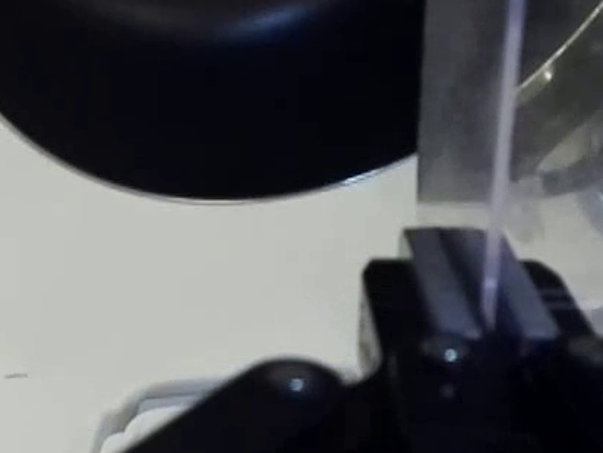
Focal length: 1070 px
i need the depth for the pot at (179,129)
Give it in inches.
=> 16.3
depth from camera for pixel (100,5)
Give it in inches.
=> 16.9
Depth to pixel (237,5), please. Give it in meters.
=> 0.455
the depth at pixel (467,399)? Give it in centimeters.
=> 12.1
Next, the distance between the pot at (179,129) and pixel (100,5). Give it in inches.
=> 2.6
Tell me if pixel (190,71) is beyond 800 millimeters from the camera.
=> no
